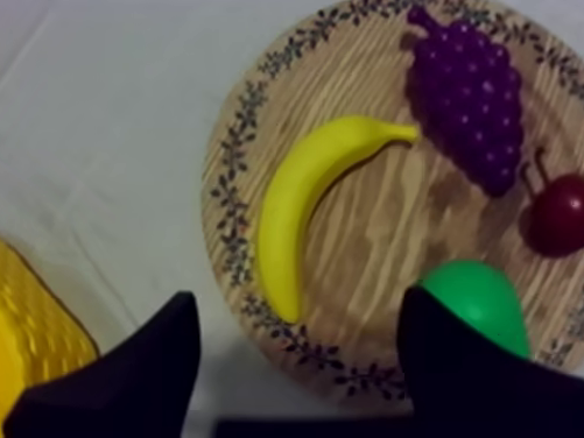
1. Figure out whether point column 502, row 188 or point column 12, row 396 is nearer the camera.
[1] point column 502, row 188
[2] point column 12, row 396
[1]
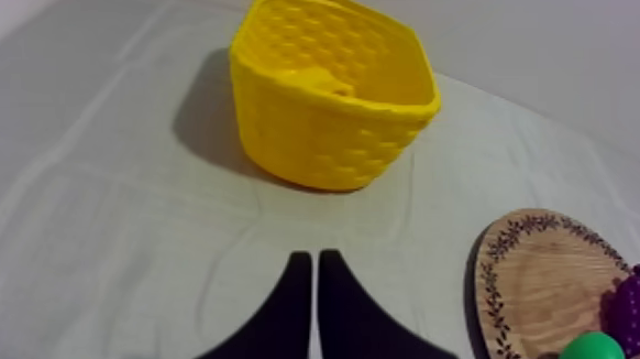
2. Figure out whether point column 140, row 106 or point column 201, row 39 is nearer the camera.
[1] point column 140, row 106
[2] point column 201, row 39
[1]
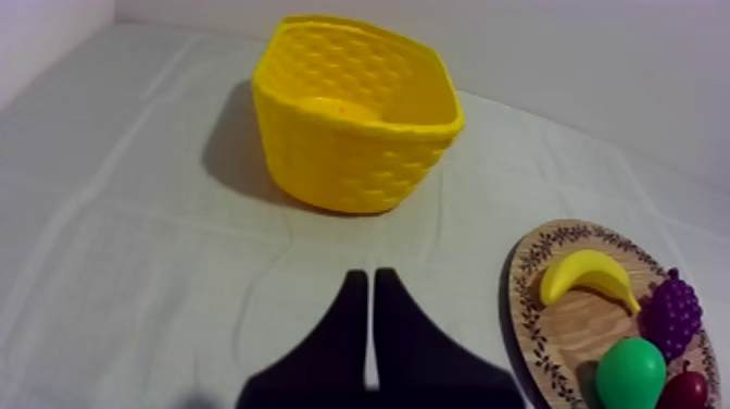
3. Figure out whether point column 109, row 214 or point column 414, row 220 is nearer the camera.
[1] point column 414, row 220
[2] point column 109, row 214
[2]
